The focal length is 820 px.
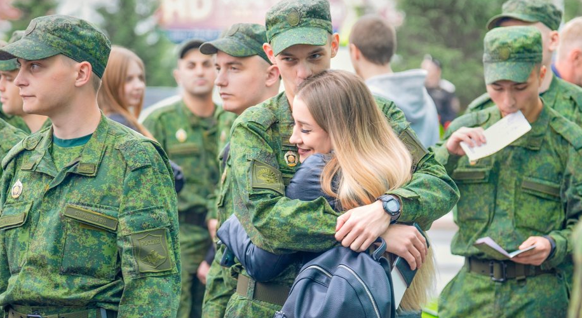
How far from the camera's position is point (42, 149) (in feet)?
11.7

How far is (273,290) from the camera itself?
12.0ft

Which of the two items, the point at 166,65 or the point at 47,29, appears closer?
the point at 47,29

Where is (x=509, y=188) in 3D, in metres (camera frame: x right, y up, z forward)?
(1.26, -0.17, 4.74)

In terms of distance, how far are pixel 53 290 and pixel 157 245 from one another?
453 millimetres

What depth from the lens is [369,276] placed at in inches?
121

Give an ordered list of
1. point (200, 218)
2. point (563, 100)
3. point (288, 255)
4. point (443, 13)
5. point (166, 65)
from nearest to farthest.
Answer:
point (288, 255) → point (563, 100) → point (200, 218) → point (443, 13) → point (166, 65)

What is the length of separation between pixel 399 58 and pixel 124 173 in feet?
82.1

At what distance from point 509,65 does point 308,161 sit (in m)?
1.73

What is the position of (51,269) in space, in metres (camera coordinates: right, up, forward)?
(-0.97, -0.45, 3.36)

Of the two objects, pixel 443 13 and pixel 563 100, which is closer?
pixel 563 100

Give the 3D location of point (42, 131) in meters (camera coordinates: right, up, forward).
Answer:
(-1.13, 0.12, 3.76)

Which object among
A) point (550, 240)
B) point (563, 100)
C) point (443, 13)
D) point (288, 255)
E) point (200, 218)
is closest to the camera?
point (288, 255)

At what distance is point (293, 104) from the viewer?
11.6ft

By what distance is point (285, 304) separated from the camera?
10.4 ft

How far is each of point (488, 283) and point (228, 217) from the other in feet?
5.30

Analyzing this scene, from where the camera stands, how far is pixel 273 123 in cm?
370

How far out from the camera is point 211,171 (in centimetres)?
668

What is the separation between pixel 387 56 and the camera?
6.22 metres

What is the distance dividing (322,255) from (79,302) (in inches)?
39.6

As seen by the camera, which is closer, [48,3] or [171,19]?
[48,3]

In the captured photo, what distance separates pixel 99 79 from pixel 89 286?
92 centimetres

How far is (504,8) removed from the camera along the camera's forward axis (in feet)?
19.7
